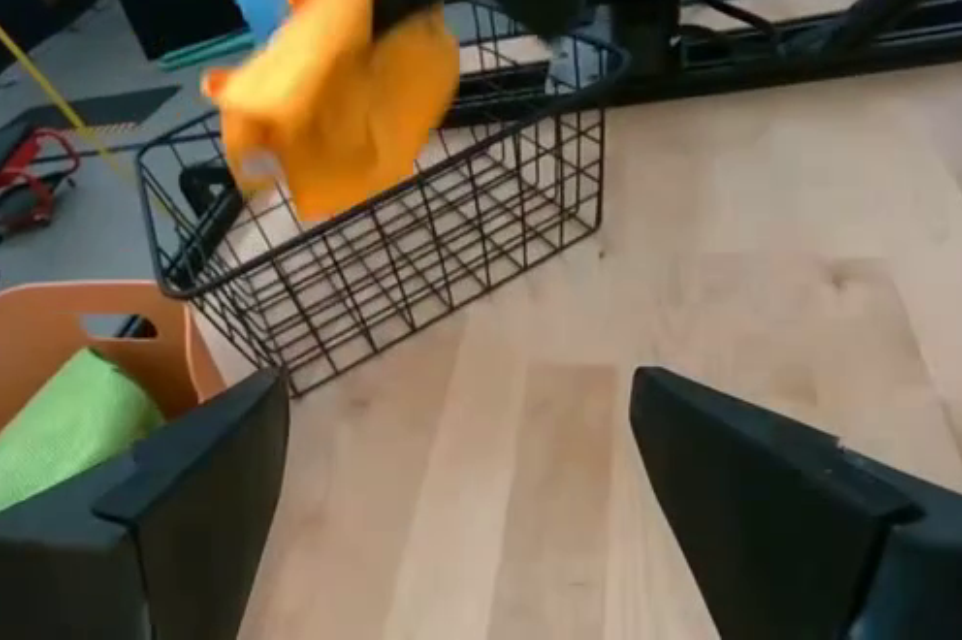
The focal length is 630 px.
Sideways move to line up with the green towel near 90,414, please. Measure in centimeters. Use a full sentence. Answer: The left/right displacement of the green towel near 90,414 relative to the tool tip is 16.7 cm to the left.
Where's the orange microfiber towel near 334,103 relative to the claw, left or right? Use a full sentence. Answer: To center on the orange microfiber towel near 334,103, the arm must translate left.
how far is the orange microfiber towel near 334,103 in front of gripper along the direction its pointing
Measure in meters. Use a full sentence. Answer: To be level with the orange microfiber towel near 334,103, the gripper must still advance 0.254 m.
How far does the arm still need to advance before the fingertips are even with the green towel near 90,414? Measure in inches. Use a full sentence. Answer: The along-axis distance from the fingertips to the green towel near 90,414 works out to 7.0 in.
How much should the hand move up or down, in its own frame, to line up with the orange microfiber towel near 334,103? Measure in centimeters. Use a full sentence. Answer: For the arm to point straight at the orange microfiber towel near 334,103, its up/down shift in the gripper's own frame is 3.8 cm up.
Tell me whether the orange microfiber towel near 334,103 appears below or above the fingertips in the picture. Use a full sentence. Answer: In the picture, the orange microfiber towel near 334,103 is above the fingertips.
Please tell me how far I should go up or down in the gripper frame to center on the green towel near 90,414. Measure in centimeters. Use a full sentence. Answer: The up/down move of the end effector in its own frame that lines it up with the green towel near 90,414 is 10.6 cm down.
